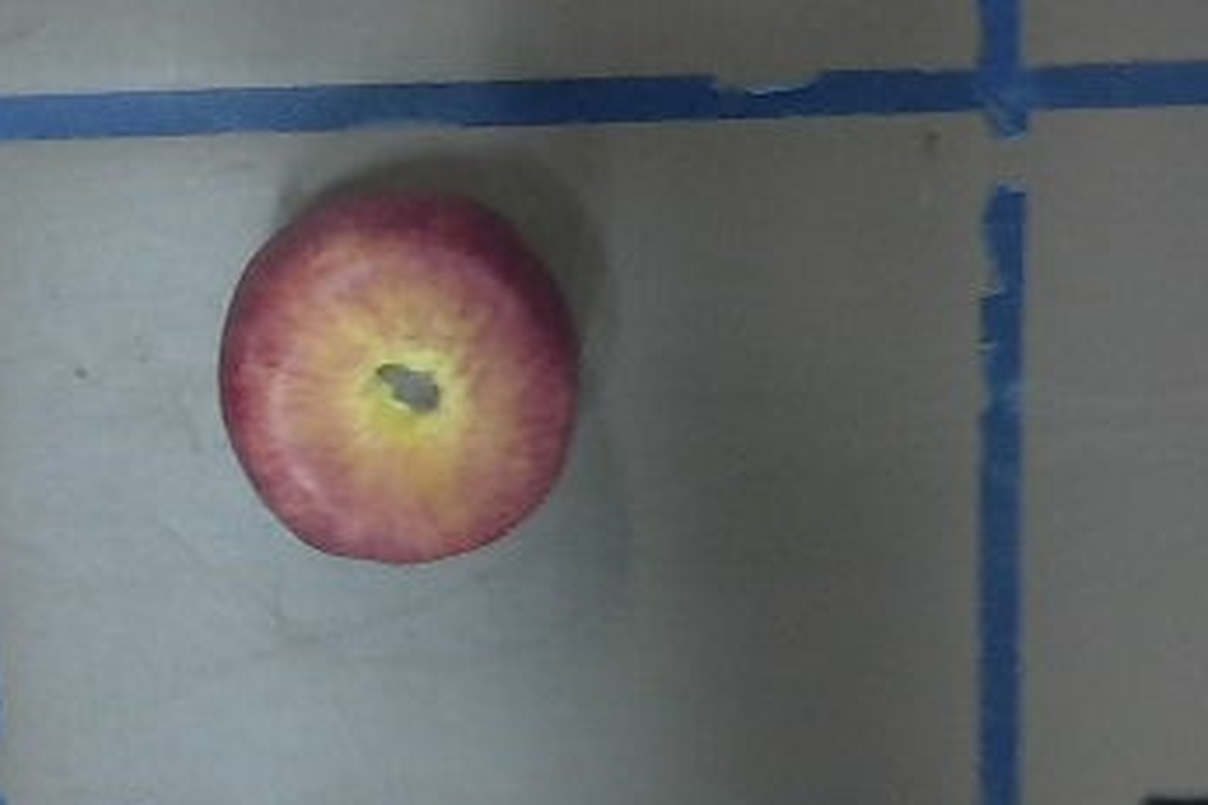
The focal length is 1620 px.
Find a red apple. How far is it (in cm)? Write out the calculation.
Position in the image: (397, 337)
Endpoints: (399, 194), (399, 561)
Apparent size = 561 − 194 = 367 px
Physical size ≈ 7.3 cm
Depth = focal length × physical size / apparent size = 1620 × 7.3 / 367 = 32.2 cm
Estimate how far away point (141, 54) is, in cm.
35.4
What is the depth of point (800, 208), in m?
0.36
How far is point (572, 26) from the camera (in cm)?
35.4
